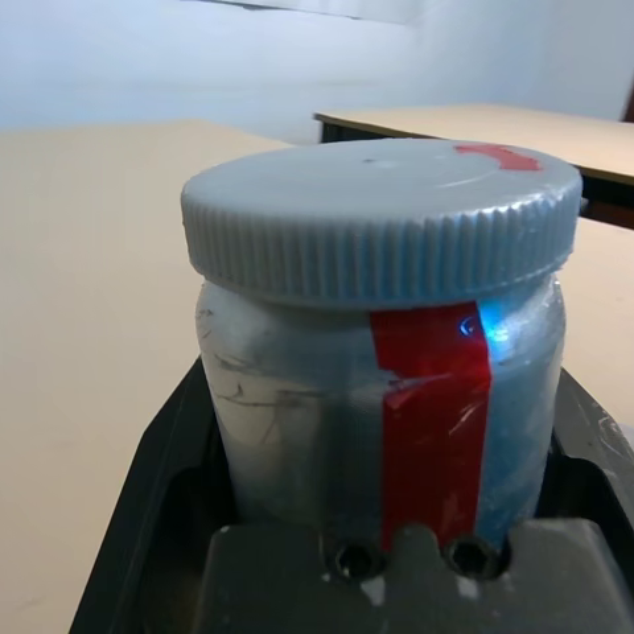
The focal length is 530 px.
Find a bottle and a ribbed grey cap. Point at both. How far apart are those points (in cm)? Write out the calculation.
Bottle: at (382, 316), depth: about 6.4 cm
Ribbed grey cap: at (390, 223), depth: about 5.8 cm
Gap in the image plane: about 1.0 cm
Depth gap = 6.4 - 5.8 = 0.6 cm
Total distance = sqrt(gap in the image plane^2 + depth gap^2) = sqrt(1.0^2 + 0.6^2) = 1.2 cm
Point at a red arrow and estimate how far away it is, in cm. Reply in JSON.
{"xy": [510, 159], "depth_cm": 8.0}
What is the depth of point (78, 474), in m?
0.212
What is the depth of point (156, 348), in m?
0.299
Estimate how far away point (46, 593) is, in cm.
16.8
